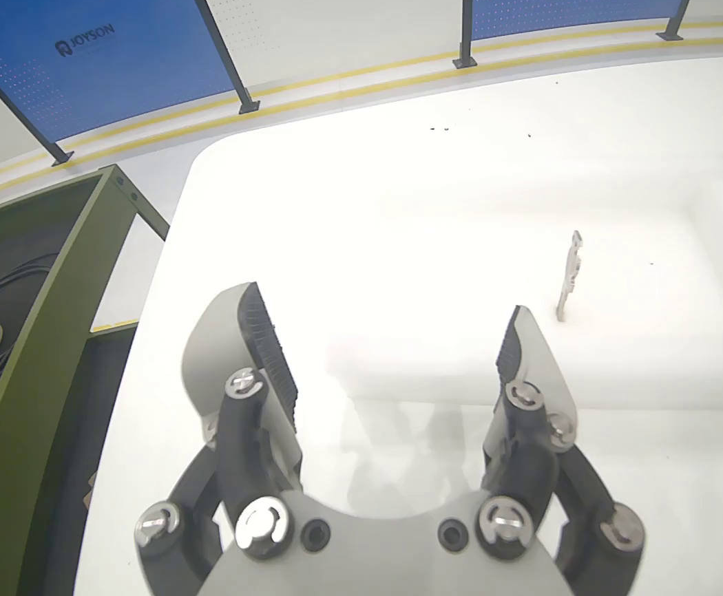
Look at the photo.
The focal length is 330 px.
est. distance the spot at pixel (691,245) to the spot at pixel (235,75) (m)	2.70
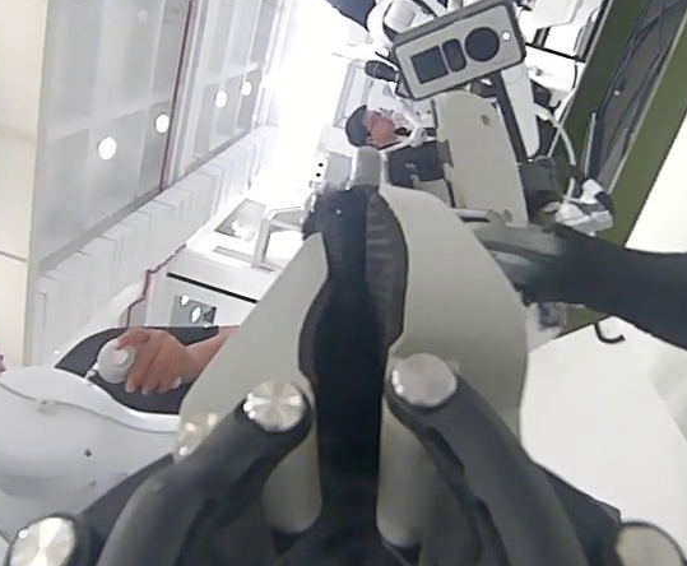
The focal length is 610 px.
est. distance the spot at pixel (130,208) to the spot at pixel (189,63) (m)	1.65
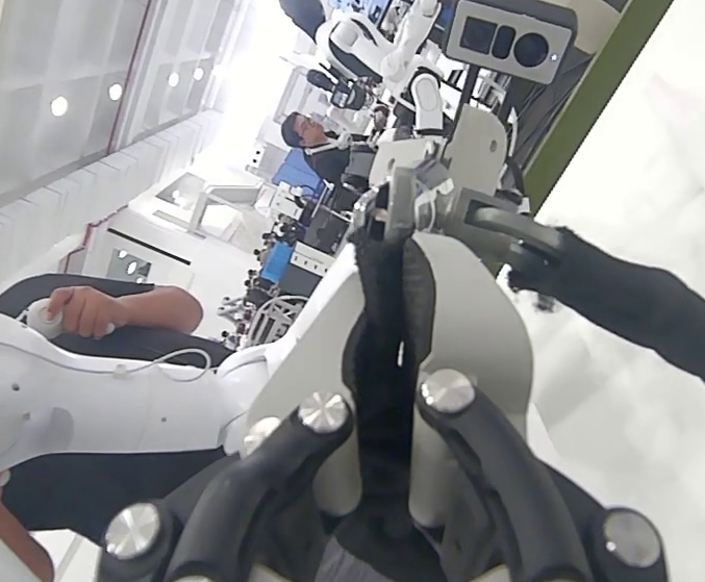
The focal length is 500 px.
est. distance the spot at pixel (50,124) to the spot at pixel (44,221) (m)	1.01
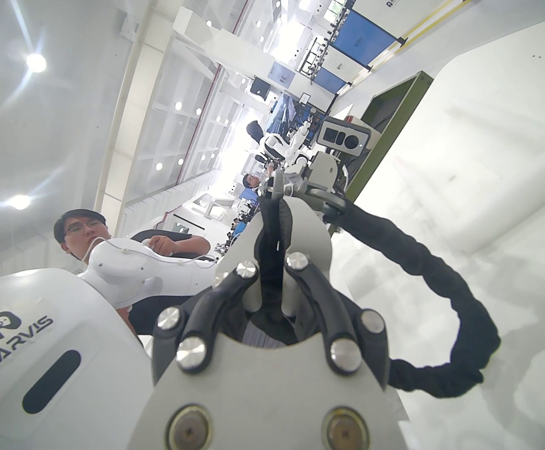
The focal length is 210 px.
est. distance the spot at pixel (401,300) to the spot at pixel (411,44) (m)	4.14
